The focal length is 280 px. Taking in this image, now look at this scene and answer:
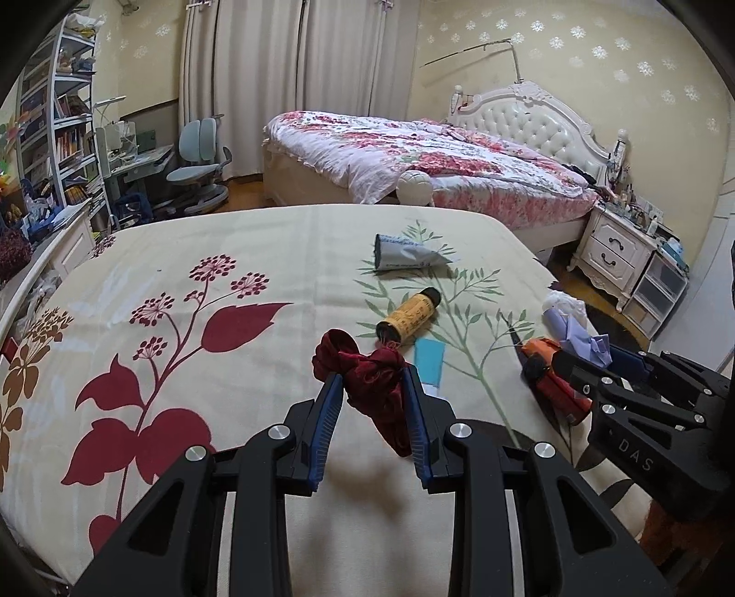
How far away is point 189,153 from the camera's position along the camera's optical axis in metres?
1.753

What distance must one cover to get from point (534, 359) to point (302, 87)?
3.012 meters

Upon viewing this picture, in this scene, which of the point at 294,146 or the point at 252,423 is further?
the point at 294,146

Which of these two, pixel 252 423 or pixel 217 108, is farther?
pixel 217 108

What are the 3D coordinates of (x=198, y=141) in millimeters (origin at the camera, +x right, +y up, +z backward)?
(-1414, 1383, -1711)

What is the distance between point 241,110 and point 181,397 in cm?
283.1

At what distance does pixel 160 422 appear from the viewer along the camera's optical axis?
0.144 metres

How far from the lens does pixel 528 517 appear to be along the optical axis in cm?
4.8

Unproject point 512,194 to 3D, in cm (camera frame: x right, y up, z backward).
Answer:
(52.2, 41.7, -87.5)

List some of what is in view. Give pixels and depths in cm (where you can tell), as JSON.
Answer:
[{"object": "flowered bedsheet", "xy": [230, 257], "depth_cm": 29.9}, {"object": "yellow bottle", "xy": [409, 317], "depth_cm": 21.5}, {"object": "desk chair", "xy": [198, 170], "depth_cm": 173.1}, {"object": "dark red ribbon", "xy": [372, 381], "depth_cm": 11.1}, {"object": "orange-red wrapper", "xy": [556, 381]}, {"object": "white nightstand", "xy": [616, 253]}]

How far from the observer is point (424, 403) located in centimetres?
9.0

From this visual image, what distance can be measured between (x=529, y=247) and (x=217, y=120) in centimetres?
254.8

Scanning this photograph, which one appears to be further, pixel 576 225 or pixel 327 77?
pixel 327 77

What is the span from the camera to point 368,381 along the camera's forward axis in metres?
0.112

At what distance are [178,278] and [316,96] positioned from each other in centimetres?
287.9

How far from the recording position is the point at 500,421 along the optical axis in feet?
0.567

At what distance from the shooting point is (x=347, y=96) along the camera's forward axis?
2.346 meters

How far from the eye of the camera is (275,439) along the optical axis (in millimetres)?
72
